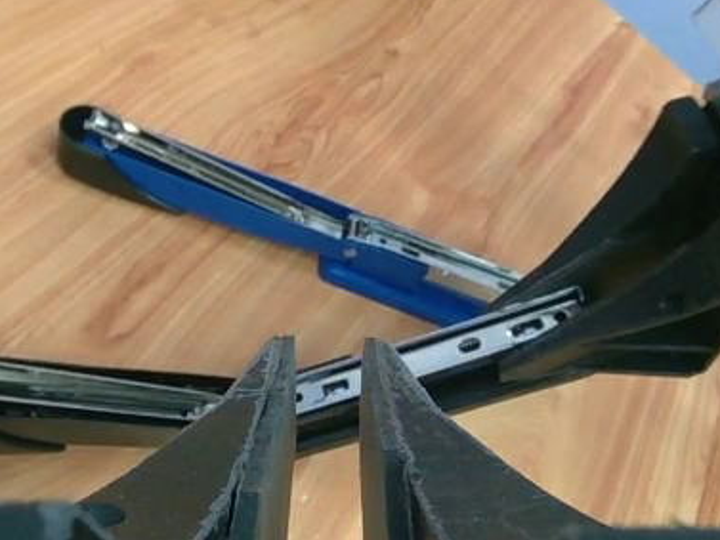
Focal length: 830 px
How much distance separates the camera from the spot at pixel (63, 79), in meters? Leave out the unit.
0.397
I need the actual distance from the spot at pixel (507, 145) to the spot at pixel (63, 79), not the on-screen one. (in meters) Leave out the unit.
0.281
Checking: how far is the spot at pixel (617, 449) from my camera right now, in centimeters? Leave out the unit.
44.9
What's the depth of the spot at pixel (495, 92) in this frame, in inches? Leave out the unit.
22.3
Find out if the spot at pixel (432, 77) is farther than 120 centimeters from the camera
no
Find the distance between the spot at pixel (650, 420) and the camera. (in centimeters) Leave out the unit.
47.2
